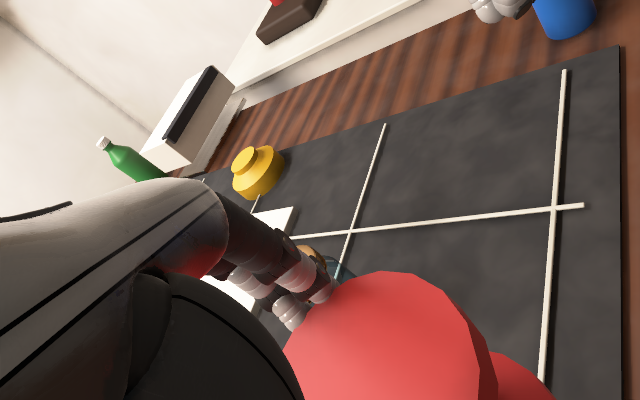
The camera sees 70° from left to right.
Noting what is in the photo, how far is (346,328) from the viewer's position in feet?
0.594

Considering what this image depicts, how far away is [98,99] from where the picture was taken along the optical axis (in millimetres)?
2655

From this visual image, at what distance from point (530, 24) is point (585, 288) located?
389mm

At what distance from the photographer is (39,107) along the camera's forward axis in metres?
2.427

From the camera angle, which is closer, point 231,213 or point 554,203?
point 231,213

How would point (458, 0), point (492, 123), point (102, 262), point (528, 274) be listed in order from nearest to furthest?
point (102, 262) < point (528, 274) < point (492, 123) < point (458, 0)

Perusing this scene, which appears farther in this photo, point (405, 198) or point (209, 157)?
point (209, 157)

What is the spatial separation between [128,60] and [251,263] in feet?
8.119

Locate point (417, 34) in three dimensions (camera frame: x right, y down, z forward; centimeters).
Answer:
(16.5, -28.0, 78.0)

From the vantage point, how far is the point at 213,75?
1065 mm

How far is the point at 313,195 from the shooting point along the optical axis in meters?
0.691

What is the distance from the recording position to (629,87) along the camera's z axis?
450 millimetres

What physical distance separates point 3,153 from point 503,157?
2518 millimetres

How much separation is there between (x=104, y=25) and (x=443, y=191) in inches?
85.03

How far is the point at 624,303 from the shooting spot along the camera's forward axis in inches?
13.57

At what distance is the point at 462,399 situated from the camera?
13.7 cm

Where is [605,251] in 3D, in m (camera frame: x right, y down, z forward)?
(0.229, 0.041, 0.369)

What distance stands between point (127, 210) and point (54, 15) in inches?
102.80

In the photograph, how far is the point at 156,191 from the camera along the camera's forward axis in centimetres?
10.9

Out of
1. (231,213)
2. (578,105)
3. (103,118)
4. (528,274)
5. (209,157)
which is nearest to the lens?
(231,213)

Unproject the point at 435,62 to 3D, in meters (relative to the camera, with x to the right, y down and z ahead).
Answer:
(0.174, -0.207, 0.696)

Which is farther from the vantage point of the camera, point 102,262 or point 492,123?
point 492,123

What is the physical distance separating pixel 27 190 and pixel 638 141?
2.612 meters
